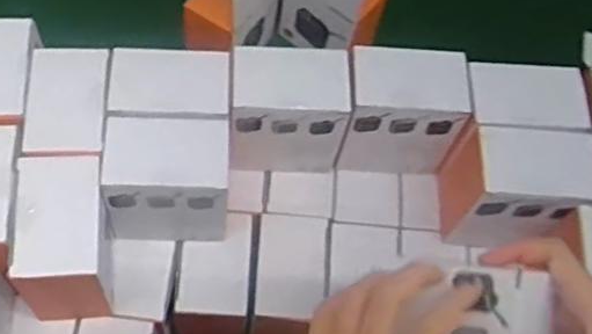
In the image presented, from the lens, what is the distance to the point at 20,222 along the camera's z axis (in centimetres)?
52.2

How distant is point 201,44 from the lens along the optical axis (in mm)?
793

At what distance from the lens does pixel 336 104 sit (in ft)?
2.013

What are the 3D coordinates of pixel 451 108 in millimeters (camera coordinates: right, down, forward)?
(131, -49, 617)

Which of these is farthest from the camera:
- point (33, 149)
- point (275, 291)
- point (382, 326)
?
point (275, 291)

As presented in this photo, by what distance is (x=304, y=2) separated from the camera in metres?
0.831

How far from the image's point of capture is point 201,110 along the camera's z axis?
0.584 meters

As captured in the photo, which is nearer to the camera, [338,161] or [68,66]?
[68,66]

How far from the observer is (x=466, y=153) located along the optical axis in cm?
65.0

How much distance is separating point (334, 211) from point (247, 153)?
9.9cm

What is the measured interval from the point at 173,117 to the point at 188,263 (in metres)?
0.140

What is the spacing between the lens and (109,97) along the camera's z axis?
57.8 cm

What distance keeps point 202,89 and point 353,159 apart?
0.165 metres

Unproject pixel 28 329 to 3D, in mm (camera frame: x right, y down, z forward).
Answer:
(-225, 137, 595)

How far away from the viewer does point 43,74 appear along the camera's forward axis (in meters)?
0.578

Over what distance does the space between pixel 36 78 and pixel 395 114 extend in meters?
0.297

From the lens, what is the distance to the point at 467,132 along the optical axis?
2.069 ft

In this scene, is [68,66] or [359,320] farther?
[68,66]

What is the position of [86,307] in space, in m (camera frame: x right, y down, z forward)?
(-0.180, 0.121, 0.610)

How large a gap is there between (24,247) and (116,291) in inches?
4.81

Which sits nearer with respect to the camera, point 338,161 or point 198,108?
point 198,108

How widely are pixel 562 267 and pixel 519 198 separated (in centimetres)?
16.6

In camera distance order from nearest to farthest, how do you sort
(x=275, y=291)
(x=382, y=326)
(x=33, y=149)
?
(x=382, y=326), (x=33, y=149), (x=275, y=291)
